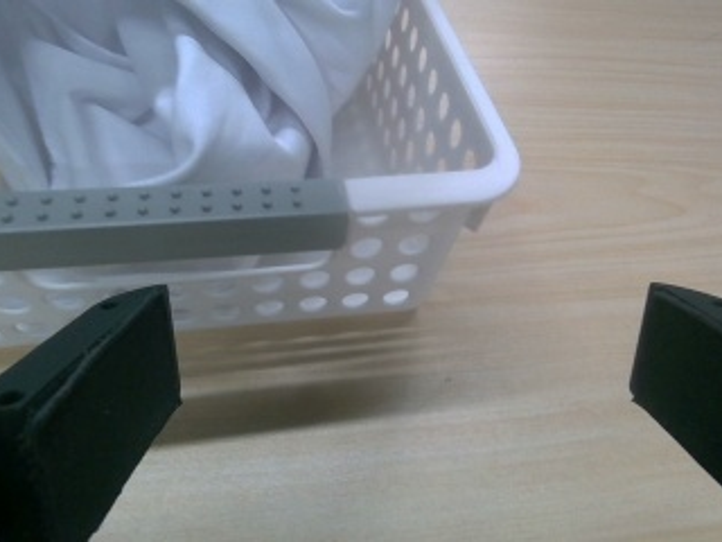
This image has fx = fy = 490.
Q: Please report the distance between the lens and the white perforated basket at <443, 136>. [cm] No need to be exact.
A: 16
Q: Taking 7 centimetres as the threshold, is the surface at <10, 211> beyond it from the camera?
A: Yes.
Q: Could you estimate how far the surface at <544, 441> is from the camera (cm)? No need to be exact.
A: 16
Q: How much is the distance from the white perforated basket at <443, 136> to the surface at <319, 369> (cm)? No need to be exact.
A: 9
